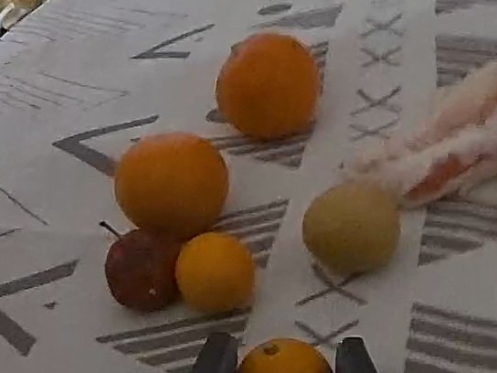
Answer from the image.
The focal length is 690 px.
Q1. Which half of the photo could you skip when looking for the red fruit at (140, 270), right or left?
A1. right

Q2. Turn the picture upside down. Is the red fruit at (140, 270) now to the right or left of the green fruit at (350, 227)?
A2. right

